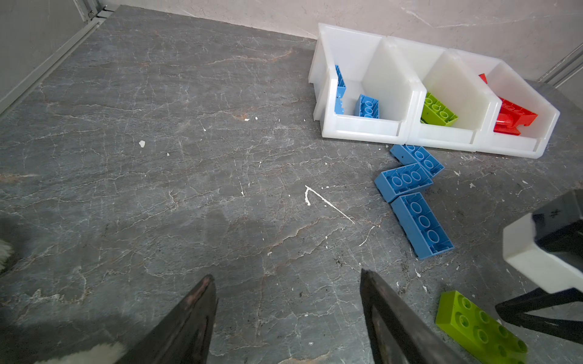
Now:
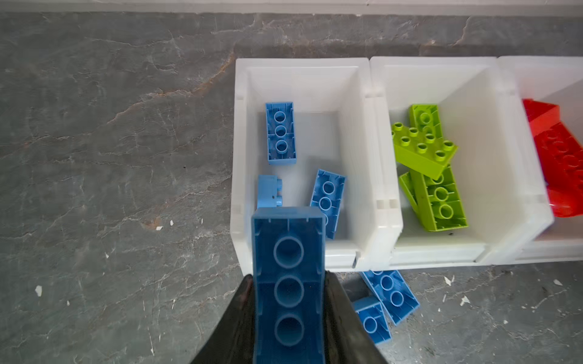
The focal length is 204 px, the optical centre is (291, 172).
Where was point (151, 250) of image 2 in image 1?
[240, 131]
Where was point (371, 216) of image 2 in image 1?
[407, 88]
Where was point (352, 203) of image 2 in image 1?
[388, 107]
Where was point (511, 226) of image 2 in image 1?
[483, 110]
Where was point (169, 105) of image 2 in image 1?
[252, 63]
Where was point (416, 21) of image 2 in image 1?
hidden
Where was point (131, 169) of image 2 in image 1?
[225, 87]
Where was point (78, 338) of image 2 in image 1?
[176, 178]
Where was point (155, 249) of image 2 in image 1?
[244, 131]
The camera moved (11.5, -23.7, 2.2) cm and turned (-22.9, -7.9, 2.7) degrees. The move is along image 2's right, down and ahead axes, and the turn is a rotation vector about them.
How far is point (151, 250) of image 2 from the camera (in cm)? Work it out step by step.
Match in image 1: (240, 131)
Lens distortion: small
Corrected for the turn = (240, 131) rotated by (22.9, 7.9, -2.7) degrees = (259, 38)
Shift in y = 38 - 250 = -212 px
Pixels from centre = 38 - 172 = -134 px
Depth = (focal length * move down - pixels from centre * move ahead) / shift = (204 * (-23.7) - (-134) * 2.2) / (-212) = (-4834.8 - (-294.8)) / (-212) = -4540 / (-212) = 21.4 cm
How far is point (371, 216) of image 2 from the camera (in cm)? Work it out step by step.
Match in image 1: (407, 88)
Lens distortion: small
Corrected for the turn = (407, 88) rotated by (22.9, 7.9, -2.7) degrees = (490, -65)
Shift in y = -65 - 216 = -281 px
Pixels from centre = -65 - 172 = -237 px
Depth = (focal length * move down - pixels from centre * move ahead) / shift = (204 * (-23.7) - (-237) * 2.2) / (-281) = (-4834.8 - (-521.4)) / (-281) = -4313.4 / (-281) = 15.4 cm
